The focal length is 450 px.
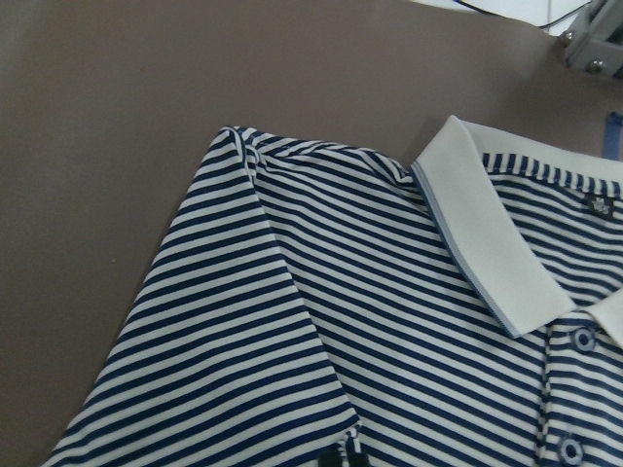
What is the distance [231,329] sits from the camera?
0.196 metres

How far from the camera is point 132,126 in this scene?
0.248m

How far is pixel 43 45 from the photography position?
26.8 centimetres

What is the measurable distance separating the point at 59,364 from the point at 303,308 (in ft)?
0.348

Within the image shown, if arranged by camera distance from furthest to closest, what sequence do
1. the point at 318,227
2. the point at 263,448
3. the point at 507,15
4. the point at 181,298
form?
the point at 507,15 > the point at 318,227 > the point at 181,298 > the point at 263,448

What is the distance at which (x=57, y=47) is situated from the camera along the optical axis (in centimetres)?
26.9

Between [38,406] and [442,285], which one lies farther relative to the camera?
[442,285]

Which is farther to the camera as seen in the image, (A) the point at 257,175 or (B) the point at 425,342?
(A) the point at 257,175

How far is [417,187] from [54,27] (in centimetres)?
23.8

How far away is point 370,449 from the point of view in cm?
18.3

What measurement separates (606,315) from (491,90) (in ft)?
0.477

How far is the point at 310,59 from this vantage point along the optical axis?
278 millimetres

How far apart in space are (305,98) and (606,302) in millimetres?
191

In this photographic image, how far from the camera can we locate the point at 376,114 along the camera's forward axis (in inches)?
10.41

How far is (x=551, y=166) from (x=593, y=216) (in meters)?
0.034

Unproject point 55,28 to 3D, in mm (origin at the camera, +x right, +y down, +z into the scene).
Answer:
(-156, -127, 274)

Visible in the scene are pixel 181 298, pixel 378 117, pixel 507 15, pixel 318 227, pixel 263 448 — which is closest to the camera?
pixel 263 448

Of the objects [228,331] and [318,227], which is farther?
[318,227]

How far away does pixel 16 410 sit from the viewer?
7.22 inches

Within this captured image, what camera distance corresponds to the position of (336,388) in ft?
0.612

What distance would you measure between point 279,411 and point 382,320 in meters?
0.062

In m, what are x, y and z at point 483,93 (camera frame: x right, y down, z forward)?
(0.105, -0.087, 0.277)

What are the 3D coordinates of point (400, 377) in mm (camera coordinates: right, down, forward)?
(39, 62, 198)
